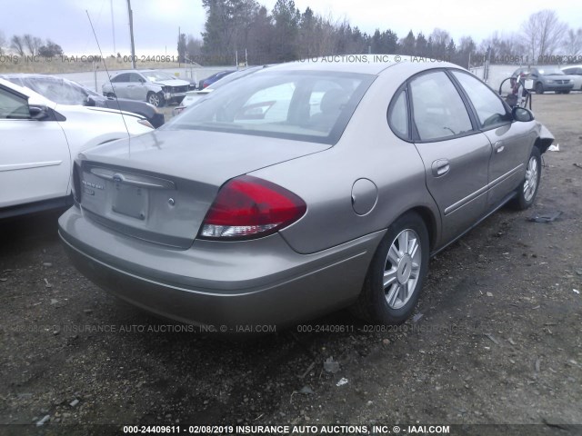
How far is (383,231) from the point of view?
2537 millimetres

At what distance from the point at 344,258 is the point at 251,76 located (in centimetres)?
178

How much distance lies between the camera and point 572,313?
3.04 meters

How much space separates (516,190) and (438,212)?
2.11m

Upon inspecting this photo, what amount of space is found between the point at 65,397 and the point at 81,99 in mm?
5933

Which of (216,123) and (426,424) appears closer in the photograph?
(426,424)

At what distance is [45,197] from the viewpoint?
4.30 metres

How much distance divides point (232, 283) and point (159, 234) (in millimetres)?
467

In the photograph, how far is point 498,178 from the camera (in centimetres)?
398

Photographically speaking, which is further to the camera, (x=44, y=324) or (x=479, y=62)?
(x=479, y=62)

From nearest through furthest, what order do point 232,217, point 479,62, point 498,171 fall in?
point 232,217 → point 498,171 → point 479,62

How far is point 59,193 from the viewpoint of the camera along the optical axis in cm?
439

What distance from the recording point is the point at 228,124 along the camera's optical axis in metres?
2.91

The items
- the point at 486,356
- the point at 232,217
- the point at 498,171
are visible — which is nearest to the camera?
the point at 232,217

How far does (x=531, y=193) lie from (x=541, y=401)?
133 inches

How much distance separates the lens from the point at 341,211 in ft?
7.52

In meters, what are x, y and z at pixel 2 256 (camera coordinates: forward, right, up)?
(4.13, -2.43, -0.32)

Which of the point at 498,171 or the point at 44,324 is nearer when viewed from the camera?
the point at 44,324

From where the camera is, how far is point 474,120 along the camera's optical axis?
368 cm

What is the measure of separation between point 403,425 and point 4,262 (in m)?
3.44

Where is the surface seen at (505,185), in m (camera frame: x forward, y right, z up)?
(4.20, 1.83, 0.28)

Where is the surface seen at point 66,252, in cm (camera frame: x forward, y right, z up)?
(278, -127, -19)

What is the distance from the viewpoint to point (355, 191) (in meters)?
2.37
